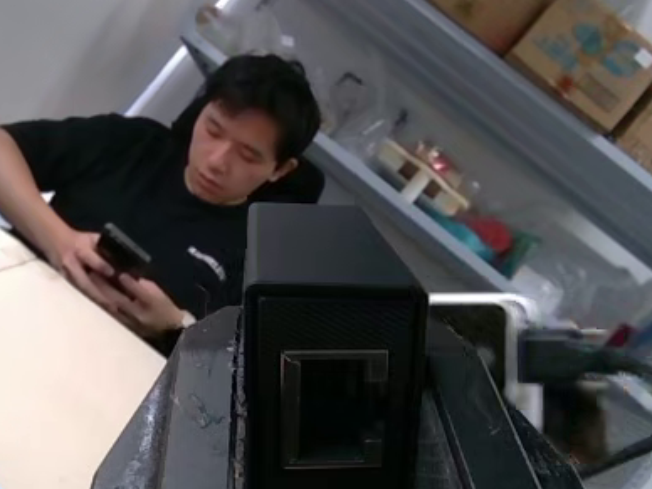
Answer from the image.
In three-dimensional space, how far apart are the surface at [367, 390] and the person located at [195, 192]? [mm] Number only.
1043

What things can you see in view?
I can see a man with a phone, a black object with a square opening, a pale tabletop, cables, and shelves holding cardboard boxes and assorted items.

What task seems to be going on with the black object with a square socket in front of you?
Holding it in the gripper

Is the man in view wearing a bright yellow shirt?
No, his shirt is black.

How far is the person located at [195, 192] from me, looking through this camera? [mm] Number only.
1088

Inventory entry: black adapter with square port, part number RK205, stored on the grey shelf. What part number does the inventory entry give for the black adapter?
The part number given is RK205.

